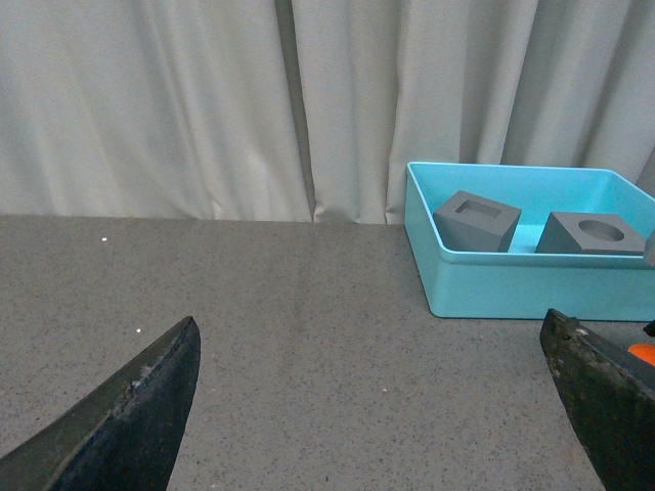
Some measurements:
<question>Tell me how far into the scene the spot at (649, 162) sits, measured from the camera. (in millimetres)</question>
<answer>626 millimetres</answer>
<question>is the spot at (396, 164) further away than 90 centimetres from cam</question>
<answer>no</answer>
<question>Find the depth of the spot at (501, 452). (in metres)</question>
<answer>0.351 metres</answer>
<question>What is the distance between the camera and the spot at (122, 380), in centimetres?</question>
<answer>7.5 centimetres</answer>
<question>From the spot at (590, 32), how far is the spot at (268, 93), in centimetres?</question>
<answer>43.0 centimetres</answer>
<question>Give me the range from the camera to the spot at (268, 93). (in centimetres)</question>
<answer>54.8 centimetres</answer>
